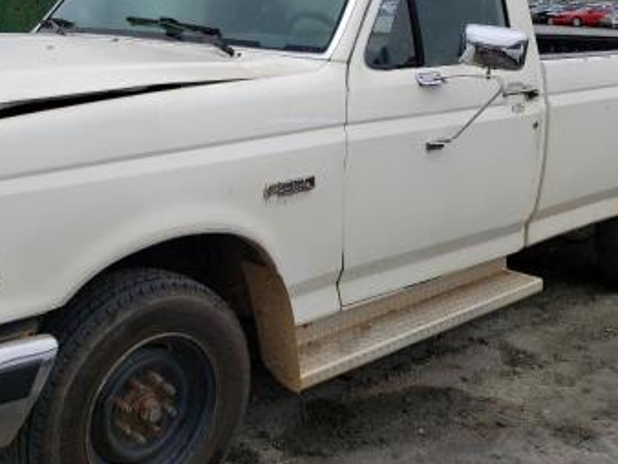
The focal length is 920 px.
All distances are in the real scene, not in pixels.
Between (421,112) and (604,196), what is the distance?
1.92 metres

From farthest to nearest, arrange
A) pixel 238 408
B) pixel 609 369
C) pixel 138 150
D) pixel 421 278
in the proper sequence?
pixel 609 369 > pixel 421 278 > pixel 238 408 > pixel 138 150

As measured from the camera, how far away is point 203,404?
3.14 meters

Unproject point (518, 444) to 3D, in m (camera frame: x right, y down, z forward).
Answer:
(0.83, 0.85, 3.84)

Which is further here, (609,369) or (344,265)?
(609,369)

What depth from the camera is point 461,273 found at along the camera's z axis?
430 centimetres

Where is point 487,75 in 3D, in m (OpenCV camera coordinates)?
(0.74, -0.66, 3.91)

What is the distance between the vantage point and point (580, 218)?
5.00 metres

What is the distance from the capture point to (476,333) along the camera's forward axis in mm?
5083

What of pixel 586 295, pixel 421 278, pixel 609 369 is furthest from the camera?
pixel 586 295

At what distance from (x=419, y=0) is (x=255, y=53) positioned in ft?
2.60

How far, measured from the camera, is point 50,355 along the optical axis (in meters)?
2.48

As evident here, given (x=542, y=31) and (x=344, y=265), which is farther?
(x=542, y=31)

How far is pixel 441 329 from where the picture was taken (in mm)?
3989

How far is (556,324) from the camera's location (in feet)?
17.4

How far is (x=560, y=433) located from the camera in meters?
3.96

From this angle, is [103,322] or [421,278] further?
[421,278]

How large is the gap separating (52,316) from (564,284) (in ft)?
13.5

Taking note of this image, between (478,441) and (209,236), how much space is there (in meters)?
1.51

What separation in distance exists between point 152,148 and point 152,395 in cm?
82

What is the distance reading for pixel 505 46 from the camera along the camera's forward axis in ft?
11.2

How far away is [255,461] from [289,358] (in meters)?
0.47

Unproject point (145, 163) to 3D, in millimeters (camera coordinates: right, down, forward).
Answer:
(-484, -203, 2689)
